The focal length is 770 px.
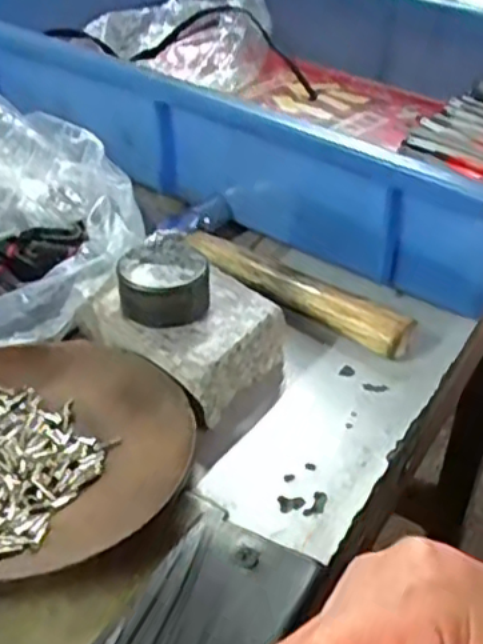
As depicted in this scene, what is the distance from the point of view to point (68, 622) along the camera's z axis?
0.801 feet

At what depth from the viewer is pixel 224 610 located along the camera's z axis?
24.0cm

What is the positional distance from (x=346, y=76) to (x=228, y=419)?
16.33 inches

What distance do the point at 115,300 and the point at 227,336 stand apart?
0.053 m

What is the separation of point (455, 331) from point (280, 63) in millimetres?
348

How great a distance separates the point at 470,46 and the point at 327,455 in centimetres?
38.4

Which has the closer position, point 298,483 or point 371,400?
point 298,483

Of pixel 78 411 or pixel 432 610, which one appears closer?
pixel 432 610

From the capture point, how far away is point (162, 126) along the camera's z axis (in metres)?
0.432

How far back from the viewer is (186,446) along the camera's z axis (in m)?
0.288

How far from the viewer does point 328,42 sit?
0.639 metres

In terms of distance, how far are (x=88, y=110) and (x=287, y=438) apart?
25.3 cm

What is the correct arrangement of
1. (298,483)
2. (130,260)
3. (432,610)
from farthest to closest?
(130,260) > (298,483) > (432,610)

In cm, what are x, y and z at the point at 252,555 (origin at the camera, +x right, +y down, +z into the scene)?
(0.4, 7.7, 25.0)

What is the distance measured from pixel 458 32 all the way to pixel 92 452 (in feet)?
1.419

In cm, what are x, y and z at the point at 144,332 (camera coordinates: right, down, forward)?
(-4.0, 0.5, 32.2)

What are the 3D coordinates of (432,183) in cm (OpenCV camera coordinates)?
(8.5, -6.1, 33.5)

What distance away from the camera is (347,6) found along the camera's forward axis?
60.5 cm

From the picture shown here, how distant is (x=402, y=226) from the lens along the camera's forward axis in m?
0.365

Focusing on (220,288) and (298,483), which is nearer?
(298,483)

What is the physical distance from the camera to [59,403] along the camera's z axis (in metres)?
0.313

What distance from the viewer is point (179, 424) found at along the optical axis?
29.6cm

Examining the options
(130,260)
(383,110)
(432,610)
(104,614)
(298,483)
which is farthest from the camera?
(383,110)
